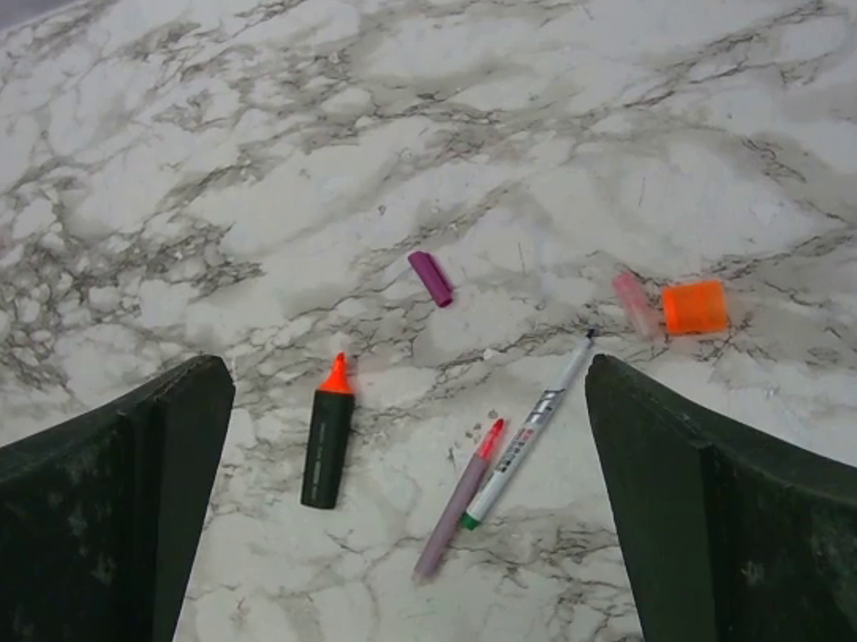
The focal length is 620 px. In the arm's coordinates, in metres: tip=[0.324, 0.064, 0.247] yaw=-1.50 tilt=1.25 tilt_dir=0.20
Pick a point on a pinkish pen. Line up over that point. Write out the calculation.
Pinkish pen: pixel (459, 497)
Spot straight below the gripper: (575, 454)
Gap right in the picture ≈ -0.068 m
Gap up in the picture ≈ -0.021 m
Picture right, in the arm's axes = (cos(yaw), sin(yaw)) = (cos(-1.50), sin(-1.50)) = (0.071, -0.997)
Picture up, in the arm's axes = (-sin(yaw), cos(yaw)) = (0.997, 0.071)
Move = gap right × picture right + gap up × picture up = -0.068 × (0.071, -0.997) + (-0.021) × (0.997, 0.071) = (-0.026, 0.066) m
Target = tip + move = (0.324, 0.064) + (-0.026, 0.066) = (0.298, 0.130) m
Length of the move = √((-0.026)² + 0.066²) = 0.071 m
Lined up before the move (within 0.02 m)? 0.071 ≥ 0.02, so no
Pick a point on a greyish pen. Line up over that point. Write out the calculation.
Greyish pen: pixel (533, 426)
Spot straight below the gripper: (575, 454)
Gap right in the picture ≈ -0.021 m
Gap up in the picture ≈ 0.017 m
Picture right, in the arm's axes = (cos(yaw), sin(yaw)) = (cos(-1.50), sin(-1.50)) = (0.071, -0.997)
Picture up, in the arm's axes = (-sin(yaw), cos(yaw)) = (0.997, 0.071)
Move = gap right × picture right + gap up × picture up = -0.021 × (0.071, -0.997) + 0.017 × (0.997, 0.071) = (0.015, 0.022) m
Target = tip + move = (0.324, 0.064) + (0.015, 0.022) = (0.339, 0.086) m
Length of the move = √(0.015² + 0.022²) = 0.027 m
Lined up before the move (within 0.02 m)? 0.027 ≥ 0.02, so no
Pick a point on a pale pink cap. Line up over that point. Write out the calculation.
Pale pink cap: pixel (633, 301)
Spot straight below the gripper: (575, 454)
Gap right in the picture ≈ 0.043 m
Gap up in the picture ≈ 0.081 m
Picture right, in the arm's axes = (cos(yaw), sin(yaw)) = (cos(-1.50), sin(-1.50)) = (0.071, -0.997)
Picture up, in the arm's axes = (-sin(yaw), cos(yaw)) = (0.997, 0.071)
Move = gap right × picture right + gap up × picture up = 0.043 × (0.071, -0.997) + 0.081 × (0.997, 0.071) = (0.084, -0.037) m
Target = tip + move = (0.324, 0.064) + (0.084, -0.037) = (0.408, 0.027) m
Length of the move = √(0.084² + (-0.037)²) = 0.092 m
Lined up before the move (within 0.02 m)? 0.092 ≥ 0.02, so no
